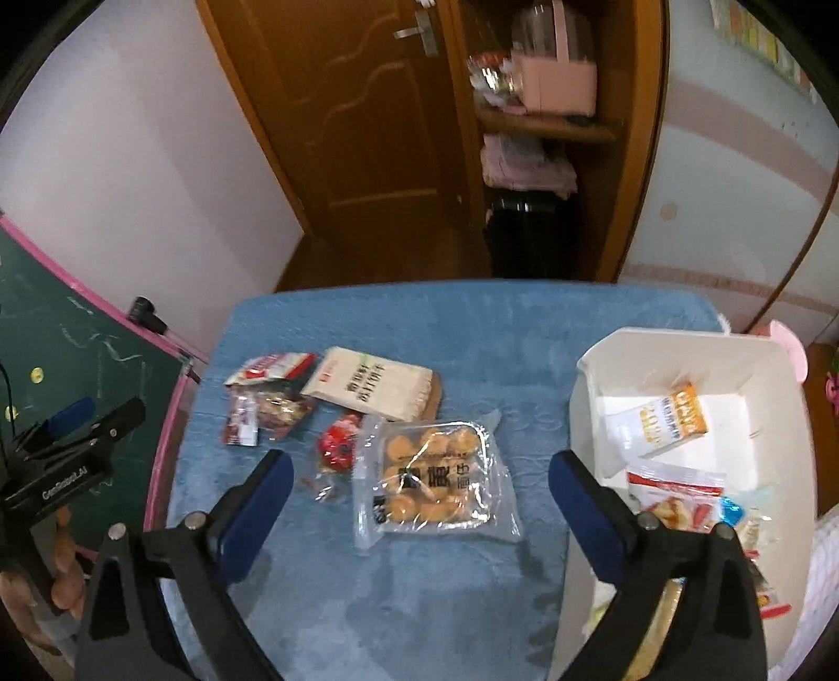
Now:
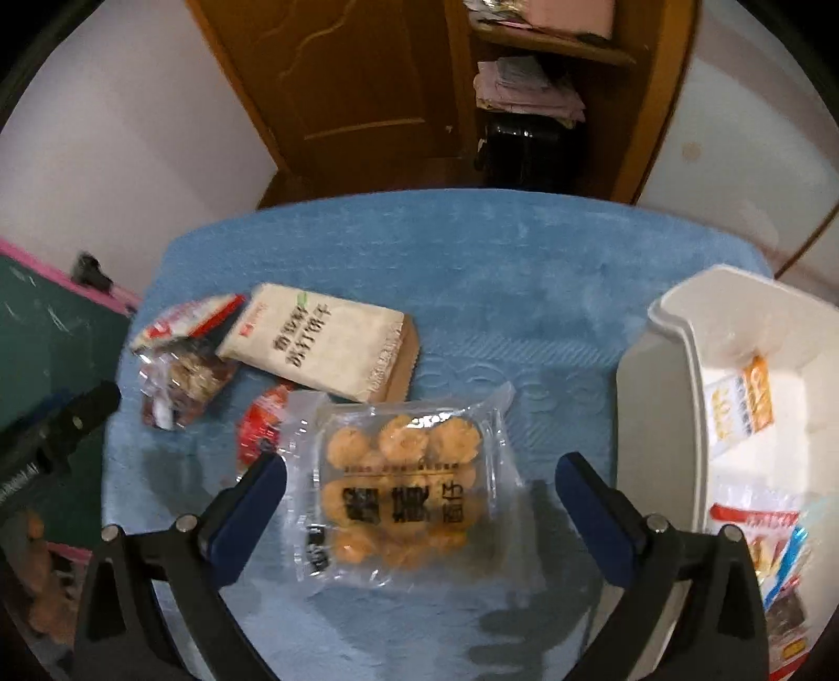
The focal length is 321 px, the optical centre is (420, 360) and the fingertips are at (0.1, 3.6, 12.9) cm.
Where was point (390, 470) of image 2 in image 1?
[427, 457]
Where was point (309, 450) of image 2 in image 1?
[376, 449]
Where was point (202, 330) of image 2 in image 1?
[289, 376]
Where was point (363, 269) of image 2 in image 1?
[403, 340]
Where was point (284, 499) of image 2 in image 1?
[357, 480]
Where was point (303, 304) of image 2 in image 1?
[365, 362]
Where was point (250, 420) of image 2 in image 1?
[333, 434]
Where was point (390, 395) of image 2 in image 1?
[425, 418]
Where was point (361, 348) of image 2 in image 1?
[405, 390]
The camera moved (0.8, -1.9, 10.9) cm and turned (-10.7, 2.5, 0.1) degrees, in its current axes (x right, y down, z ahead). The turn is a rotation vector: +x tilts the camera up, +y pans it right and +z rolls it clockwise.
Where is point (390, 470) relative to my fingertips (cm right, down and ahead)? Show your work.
Match in image 1: (427, 457)
Lens distortion: small
With the camera's turn undone = (427, 457) rotated by (10.7, -2.5, -0.1) degrees = (413, 394)
Parallax in y = 394 - 470 = -76 px
Pixels from centre = 394 - 360 = 34 px
Depth = (focal length · move down - pixels from centre · move ahead) / parallax = (321 · (-1.9) - 34 · 10.9) / (-76) = (-609.9 - 370.6) / (-76) = -980.5 / (-76) = 12.9 cm
Right of the camera ≈ -1.2 cm
Down from the camera ≈ 4.6 cm
Offset = (right, down, depth) - fingertips = (-1.2, 4.6, 12.9) - (0.1, 3.6, 12.9) = (-1.3, 1.0, 0.0) cm
Between the fingers? yes
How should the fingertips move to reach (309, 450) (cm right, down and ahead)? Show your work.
Match in image 1: (376, 449)
Lens distortion: small
With the camera's turn undone = (376, 449) rotated by (10.7, -2.5, -0.1) degrees = (363, 387)
Parallax in y = 387 - 450 = -63 px
Pixels from centre = 387 - 360 = 27 px
Depth = (focal length · move down - pixels from centre · move ahead) / parallax = (321 · (-1.9) - 27 · 10.9) / (-63) = (-609.9 - 294.3) / (-63) = -904.2 / (-63) = 14.4 cm
Right of the camera ≈ -5.3 cm
Down from the camera ≈ 4.3 cm
Offset = (right, down, depth) - fingertips = (-5.3, 4.3, 14.4) - (0.1, 3.6, 12.9) = (-5.4, 0.7, 1.5) cm
Between the fingers? no
